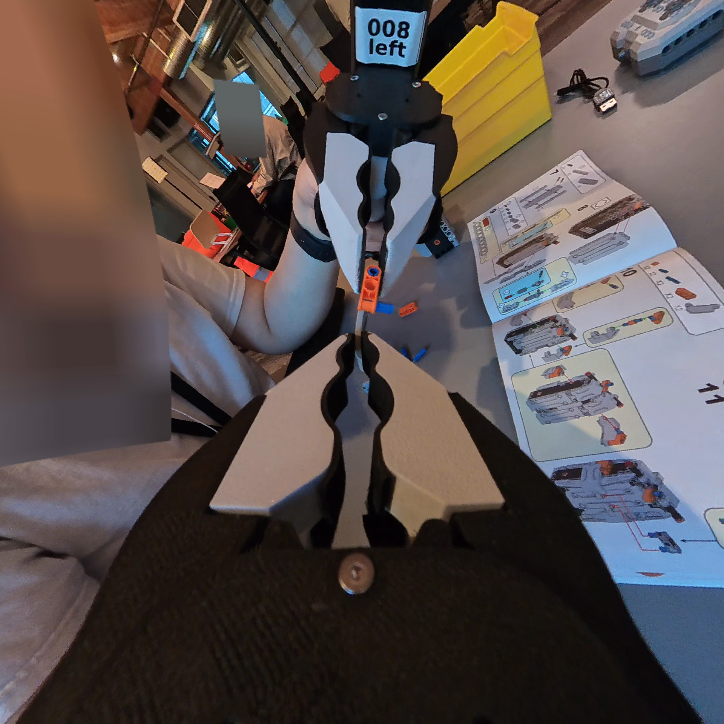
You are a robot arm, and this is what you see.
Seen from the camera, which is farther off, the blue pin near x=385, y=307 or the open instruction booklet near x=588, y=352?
the open instruction booklet
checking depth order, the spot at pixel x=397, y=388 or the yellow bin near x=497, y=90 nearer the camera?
the spot at pixel x=397, y=388
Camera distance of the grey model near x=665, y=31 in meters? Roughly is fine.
0.27 m
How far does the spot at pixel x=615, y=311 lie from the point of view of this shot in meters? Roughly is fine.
0.20 m
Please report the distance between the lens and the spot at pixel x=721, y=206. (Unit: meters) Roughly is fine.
0.20 m
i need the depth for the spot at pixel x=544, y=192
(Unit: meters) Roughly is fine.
0.32 m
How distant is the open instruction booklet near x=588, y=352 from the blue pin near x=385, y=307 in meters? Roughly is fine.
0.15 m
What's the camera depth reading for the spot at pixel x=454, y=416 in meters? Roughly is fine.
0.09 m
